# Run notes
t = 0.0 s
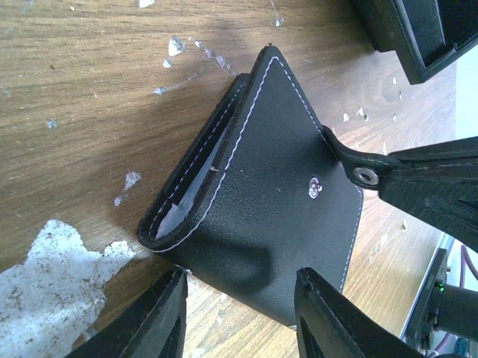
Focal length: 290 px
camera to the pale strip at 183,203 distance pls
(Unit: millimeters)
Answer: 88 mm
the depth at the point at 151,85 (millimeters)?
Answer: 86 mm
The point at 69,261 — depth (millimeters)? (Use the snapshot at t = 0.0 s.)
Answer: 73 mm
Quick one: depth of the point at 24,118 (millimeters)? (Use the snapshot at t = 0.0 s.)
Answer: 65 mm
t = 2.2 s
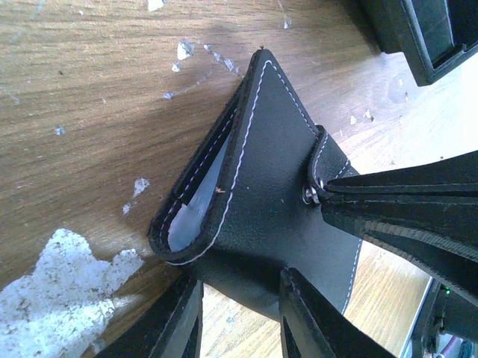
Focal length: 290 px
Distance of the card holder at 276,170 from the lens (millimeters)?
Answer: 91 mm
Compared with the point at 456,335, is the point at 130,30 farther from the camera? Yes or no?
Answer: No
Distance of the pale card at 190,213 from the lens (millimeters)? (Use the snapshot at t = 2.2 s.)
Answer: 85 mm
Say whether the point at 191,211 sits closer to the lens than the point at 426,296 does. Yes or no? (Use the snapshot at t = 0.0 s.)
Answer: Yes
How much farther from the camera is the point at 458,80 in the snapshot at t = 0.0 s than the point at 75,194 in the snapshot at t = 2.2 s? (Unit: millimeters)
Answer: 441 mm
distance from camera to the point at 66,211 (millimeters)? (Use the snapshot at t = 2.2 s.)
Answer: 69 mm
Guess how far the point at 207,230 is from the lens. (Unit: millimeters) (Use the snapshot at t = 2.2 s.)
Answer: 69 mm
